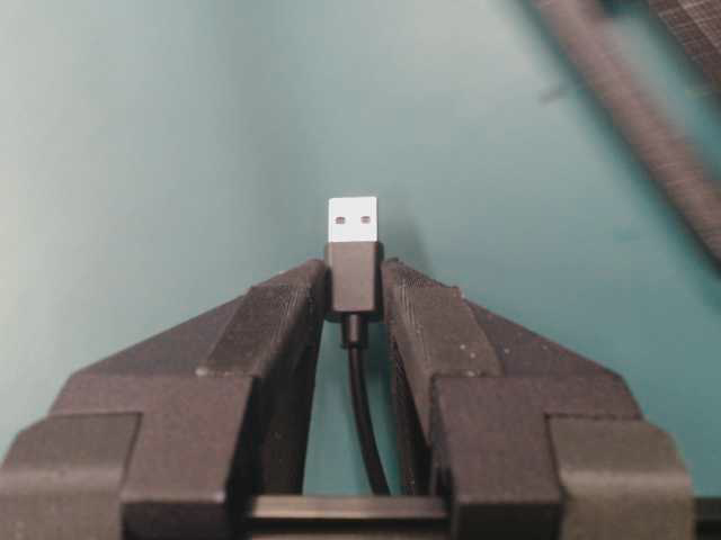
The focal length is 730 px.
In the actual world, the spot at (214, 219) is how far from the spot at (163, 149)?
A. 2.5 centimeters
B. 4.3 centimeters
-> A.
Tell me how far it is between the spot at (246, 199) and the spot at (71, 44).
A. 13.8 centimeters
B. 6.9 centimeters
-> B.
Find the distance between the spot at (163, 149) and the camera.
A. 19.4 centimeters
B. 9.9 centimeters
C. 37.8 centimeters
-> A.
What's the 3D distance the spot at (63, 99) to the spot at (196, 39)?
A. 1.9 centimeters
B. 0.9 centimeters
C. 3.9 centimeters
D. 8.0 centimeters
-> C.
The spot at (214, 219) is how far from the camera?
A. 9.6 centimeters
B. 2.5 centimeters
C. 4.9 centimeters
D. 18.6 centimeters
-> D.
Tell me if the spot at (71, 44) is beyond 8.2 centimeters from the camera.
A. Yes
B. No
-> A.
